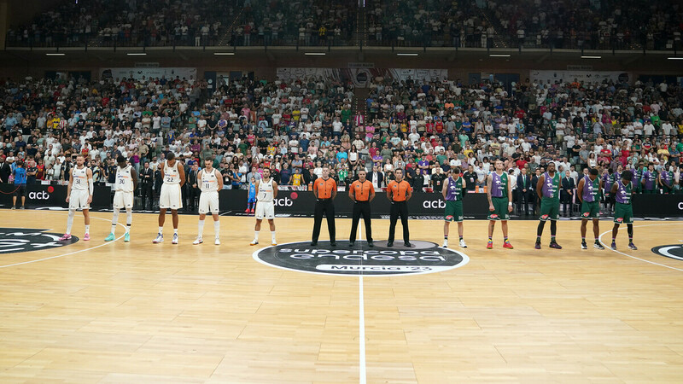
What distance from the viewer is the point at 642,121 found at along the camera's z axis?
86.7 ft

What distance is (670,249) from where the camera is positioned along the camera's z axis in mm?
12375

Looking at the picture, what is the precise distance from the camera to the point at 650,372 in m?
4.84

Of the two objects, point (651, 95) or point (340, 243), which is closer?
point (340, 243)

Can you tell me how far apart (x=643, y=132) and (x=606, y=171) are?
27.8 ft

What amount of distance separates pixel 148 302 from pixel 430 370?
4345 millimetres

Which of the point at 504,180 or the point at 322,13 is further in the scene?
the point at 322,13

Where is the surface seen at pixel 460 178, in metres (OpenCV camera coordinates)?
(3.07, -0.34, 12.52)

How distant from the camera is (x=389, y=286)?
27.1ft

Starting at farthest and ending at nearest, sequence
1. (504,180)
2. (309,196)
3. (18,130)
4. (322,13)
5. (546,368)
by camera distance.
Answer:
(322,13), (18,130), (309,196), (504,180), (546,368)

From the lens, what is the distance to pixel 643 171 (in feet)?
68.4

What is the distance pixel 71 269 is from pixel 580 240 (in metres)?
12.8

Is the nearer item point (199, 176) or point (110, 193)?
point (199, 176)

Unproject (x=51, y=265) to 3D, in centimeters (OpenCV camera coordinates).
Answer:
(-565, 144, 948)

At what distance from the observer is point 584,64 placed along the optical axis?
31.4 meters

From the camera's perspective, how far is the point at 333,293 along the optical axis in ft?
25.5

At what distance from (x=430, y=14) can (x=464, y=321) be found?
2831 cm

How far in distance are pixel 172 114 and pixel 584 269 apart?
23130 millimetres

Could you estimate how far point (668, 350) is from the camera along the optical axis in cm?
543

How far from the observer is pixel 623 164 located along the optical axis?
22.0 meters

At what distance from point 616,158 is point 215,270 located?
20.0 meters

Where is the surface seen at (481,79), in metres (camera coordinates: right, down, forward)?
(9.06, -7.28, 31.56)

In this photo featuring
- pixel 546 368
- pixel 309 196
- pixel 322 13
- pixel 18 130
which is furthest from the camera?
pixel 322 13
